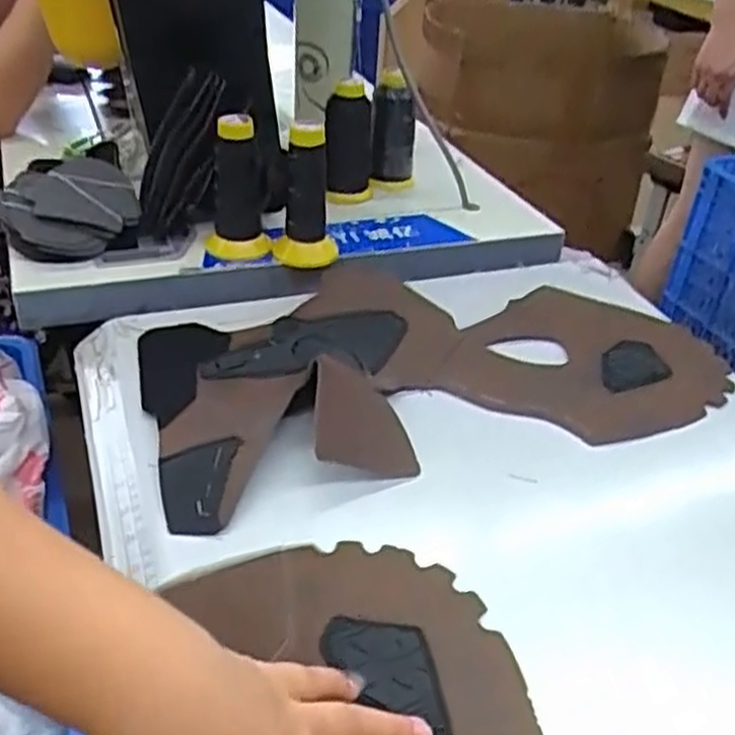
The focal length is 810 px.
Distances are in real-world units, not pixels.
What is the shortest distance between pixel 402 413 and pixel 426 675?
8.77 inches

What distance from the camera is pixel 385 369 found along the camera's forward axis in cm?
61.8

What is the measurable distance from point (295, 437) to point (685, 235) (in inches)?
39.66

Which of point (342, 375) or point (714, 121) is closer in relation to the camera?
point (342, 375)

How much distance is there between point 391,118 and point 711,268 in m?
0.711

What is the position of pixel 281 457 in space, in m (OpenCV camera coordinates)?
(-0.057, 0.060, 0.531)

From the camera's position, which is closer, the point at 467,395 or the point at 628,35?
the point at 467,395

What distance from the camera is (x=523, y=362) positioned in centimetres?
65.6

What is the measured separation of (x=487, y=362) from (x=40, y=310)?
36.8 centimetres

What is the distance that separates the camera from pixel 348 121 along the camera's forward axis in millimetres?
847

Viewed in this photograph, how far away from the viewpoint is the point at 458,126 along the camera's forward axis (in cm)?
215.4

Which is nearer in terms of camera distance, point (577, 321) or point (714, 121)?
point (577, 321)

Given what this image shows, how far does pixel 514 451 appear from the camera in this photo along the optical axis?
57.1 centimetres

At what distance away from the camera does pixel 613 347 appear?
667mm

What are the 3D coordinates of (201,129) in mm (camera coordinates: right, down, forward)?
(-145, -207, 715)

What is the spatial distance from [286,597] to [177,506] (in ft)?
0.322

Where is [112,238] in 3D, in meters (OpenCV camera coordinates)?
(-0.229, -0.115, 0.733)

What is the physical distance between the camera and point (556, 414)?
0.611 meters

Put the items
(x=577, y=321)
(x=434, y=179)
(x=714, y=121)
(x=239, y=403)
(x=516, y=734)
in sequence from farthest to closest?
(x=714, y=121)
(x=434, y=179)
(x=577, y=321)
(x=239, y=403)
(x=516, y=734)

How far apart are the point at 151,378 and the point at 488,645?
308 millimetres

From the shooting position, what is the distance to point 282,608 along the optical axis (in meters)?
0.433

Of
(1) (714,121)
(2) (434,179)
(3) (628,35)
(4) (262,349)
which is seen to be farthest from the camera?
(3) (628,35)

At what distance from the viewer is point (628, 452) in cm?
58.9
